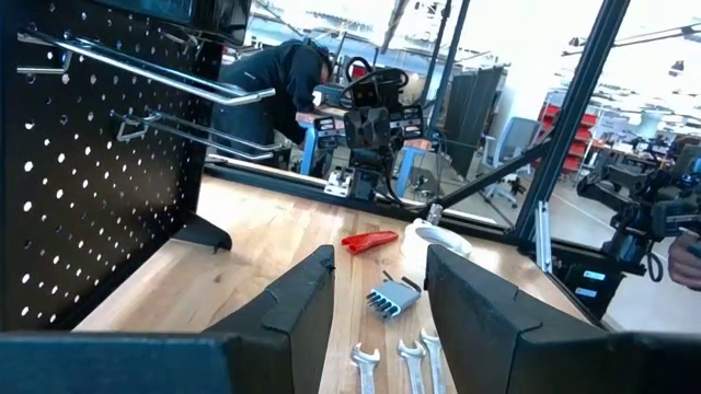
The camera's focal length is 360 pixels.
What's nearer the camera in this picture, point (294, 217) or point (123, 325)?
point (123, 325)
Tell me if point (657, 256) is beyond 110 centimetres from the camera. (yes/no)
no
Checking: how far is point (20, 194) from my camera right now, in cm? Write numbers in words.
twenty centimetres
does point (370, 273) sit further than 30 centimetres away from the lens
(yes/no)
yes
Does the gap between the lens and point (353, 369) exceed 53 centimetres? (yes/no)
no
